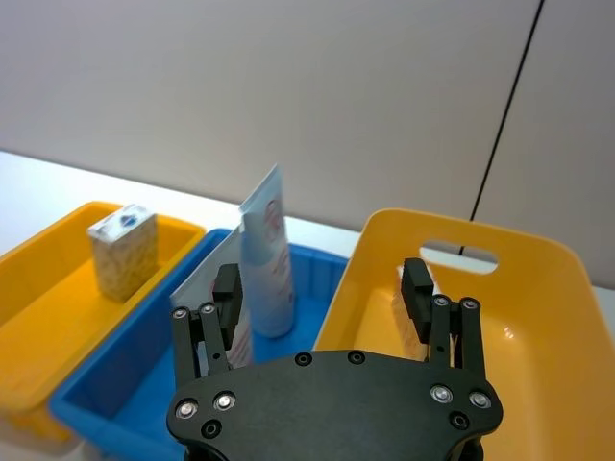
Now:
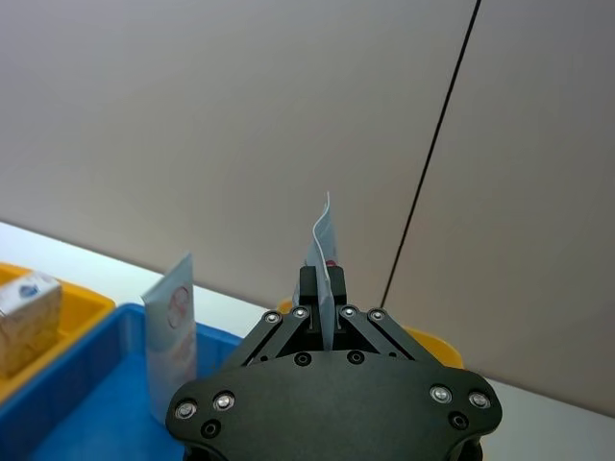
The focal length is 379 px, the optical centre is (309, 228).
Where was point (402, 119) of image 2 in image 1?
out of view
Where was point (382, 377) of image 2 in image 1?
on the gripper
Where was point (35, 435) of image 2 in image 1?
[156, 348]
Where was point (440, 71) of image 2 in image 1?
out of view
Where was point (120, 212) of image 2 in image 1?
[193, 148]
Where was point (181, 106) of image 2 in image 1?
[241, 21]
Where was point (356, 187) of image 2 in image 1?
[441, 86]
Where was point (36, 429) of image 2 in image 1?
[156, 343]
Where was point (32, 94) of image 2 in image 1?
[94, 36]
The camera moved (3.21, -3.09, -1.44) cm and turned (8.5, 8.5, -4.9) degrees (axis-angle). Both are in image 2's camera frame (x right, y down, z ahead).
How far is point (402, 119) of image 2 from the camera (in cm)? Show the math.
In image 1: out of view, so can't triangulate
Depth ~ 40.4 cm
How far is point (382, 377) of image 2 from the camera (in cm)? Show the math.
In image 1: it moves with the camera, so can't triangulate
Depth ~ 10.8 cm
